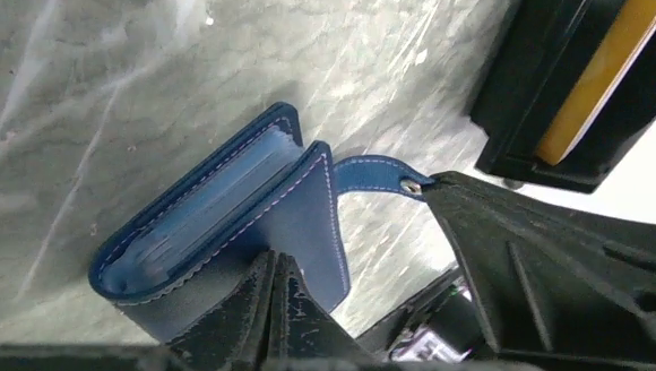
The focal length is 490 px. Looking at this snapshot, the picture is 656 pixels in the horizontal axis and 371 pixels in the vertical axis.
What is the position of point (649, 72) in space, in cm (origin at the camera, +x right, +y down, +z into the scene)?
(21.6, -7.6, 34.4)

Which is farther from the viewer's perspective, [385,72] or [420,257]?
[420,257]

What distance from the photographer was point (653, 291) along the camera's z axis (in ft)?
0.54

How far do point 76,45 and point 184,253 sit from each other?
58mm

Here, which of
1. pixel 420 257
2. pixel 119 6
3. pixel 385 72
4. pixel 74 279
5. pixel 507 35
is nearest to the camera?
pixel 119 6

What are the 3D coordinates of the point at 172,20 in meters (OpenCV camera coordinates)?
(-0.033, -0.035, 0.102)

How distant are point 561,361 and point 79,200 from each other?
0.18 metres

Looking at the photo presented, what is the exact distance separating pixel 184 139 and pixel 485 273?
13.6cm

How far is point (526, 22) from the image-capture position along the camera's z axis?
24.7 cm

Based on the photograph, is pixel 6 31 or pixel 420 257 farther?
pixel 420 257

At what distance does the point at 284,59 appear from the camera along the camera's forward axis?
0.14 m

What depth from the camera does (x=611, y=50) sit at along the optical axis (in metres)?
0.23

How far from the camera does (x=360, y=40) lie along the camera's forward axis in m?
0.16

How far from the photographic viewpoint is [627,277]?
0.17m

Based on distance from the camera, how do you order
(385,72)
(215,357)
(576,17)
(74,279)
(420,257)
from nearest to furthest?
(215,357) → (74,279) → (385,72) → (576,17) → (420,257)

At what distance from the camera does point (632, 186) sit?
0.73m

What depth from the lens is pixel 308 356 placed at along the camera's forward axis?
0.240 feet

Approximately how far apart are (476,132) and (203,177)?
239mm

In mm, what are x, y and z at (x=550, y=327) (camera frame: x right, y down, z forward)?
(86, 55, 193)

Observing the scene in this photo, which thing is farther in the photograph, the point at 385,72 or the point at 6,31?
the point at 385,72

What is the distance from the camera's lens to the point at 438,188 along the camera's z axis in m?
0.19

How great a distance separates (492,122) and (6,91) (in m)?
0.24

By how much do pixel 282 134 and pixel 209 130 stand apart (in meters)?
0.03
